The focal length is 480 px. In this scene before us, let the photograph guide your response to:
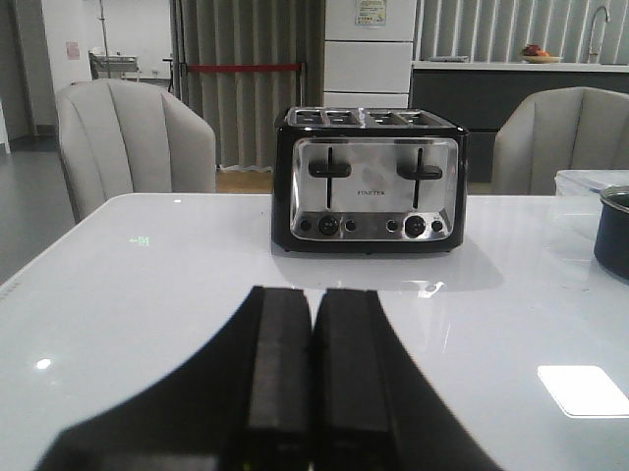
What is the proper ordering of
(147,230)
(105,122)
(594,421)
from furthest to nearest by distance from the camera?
1. (105,122)
2. (147,230)
3. (594,421)

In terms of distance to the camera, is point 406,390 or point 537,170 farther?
point 537,170

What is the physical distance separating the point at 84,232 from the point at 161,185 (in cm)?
87.2

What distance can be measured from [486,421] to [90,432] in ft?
1.224

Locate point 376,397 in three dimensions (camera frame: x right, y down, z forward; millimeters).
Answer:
(10, 30, 78)

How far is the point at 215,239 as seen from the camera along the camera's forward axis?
72.7 cm

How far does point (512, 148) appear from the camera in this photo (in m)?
1.689

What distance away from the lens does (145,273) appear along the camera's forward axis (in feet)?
2.016

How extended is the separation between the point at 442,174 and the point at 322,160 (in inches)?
6.21

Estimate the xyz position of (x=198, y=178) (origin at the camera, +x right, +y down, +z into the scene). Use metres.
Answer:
(-0.396, -0.121, 1.628)

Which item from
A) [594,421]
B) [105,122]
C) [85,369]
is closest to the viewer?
[594,421]

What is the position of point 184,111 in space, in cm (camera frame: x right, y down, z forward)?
(-43.2, -33.8, 159.4)

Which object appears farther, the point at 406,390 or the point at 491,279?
the point at 491,279

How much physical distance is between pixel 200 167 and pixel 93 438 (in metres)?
1.608

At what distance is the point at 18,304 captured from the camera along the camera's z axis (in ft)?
1.767

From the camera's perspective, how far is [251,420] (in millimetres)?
72

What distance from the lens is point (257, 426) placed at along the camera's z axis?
0.235 feet

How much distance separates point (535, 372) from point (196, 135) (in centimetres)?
136.1

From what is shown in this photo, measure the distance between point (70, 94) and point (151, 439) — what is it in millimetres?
1540

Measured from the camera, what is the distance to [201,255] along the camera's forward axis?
670 mm

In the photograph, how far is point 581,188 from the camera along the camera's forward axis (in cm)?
78.0

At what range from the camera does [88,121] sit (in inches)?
55.84

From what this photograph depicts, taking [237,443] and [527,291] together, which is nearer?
[237,443]
